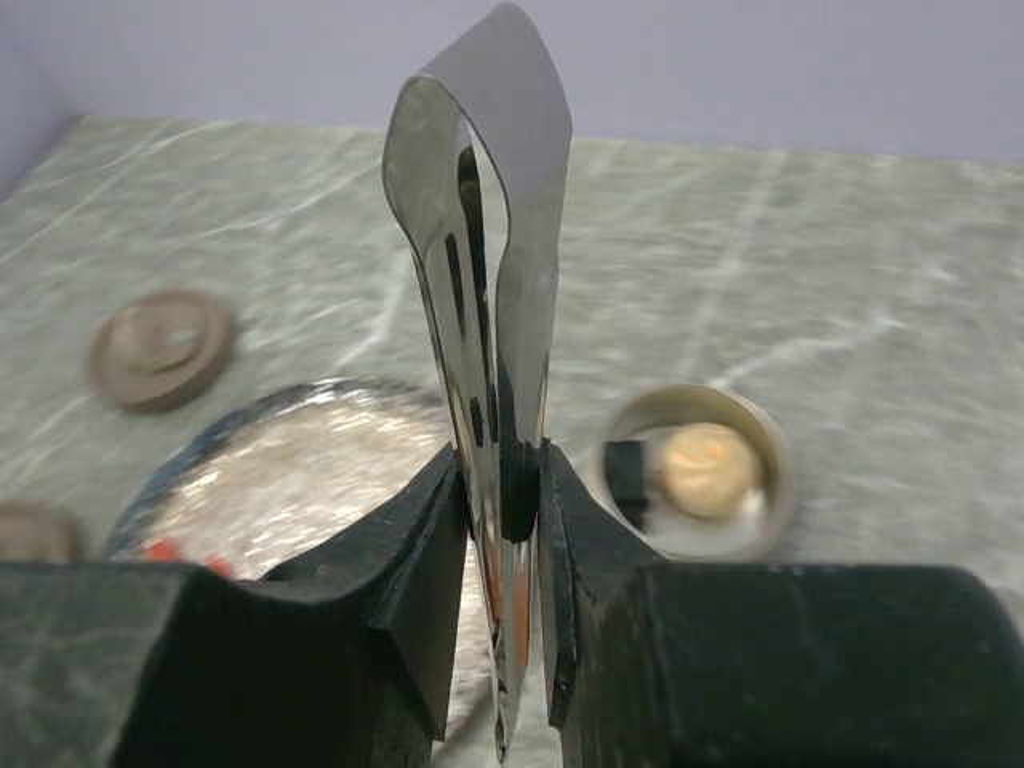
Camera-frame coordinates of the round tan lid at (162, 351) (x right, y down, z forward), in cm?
(-28.7, -2.3, 49.6)
